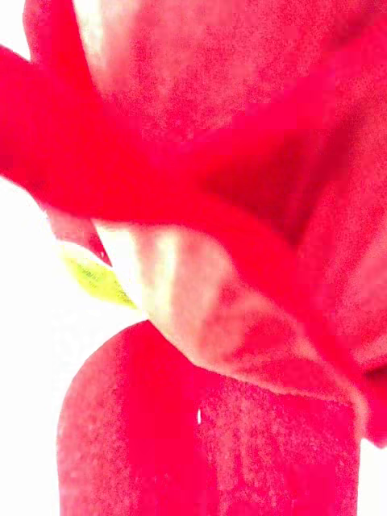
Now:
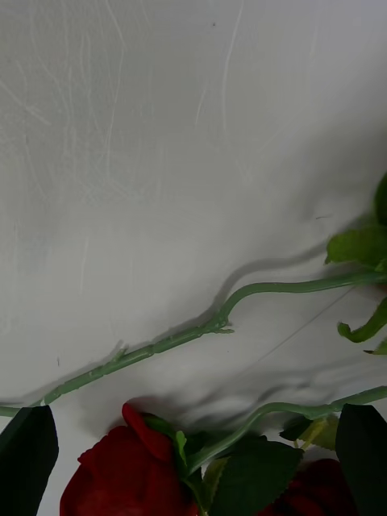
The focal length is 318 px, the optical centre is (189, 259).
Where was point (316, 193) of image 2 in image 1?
out of view
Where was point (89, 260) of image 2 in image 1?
out of view
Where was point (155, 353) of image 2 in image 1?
out of view
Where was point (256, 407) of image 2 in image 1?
out of view
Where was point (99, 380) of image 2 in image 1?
out of view
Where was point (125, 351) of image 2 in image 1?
out of view
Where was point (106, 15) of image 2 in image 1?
out of view
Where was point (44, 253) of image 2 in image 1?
out of view
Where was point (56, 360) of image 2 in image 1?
out of view
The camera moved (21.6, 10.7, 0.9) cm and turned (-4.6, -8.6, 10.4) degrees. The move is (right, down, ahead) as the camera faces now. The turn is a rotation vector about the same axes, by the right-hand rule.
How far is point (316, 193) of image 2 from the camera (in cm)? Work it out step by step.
In image 1: out of view, so can't triangulate
Depth by eye ≈ 12.5 cm
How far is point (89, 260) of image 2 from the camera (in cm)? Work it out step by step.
In image 1: out of view, so can't triangulate
Depth by eye ≈ 14.3 cm
